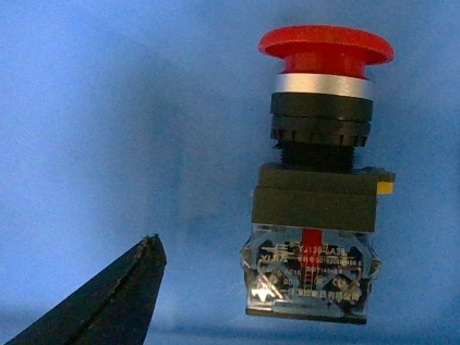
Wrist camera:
In this camera frame, the fingers aim at the flat blue tray located at (74, 100) once they move up.
Laterally, the flat blue tray located at (74, 100) lies away from the gripper tips by 8 centimetres to the left.
Measured along the approach axis, the fingertips are short of the flat blue tray located at (74, 100) by 6 centimetres.
Measured from the camera, the button located at (318, 182) is 11 centimetres away.
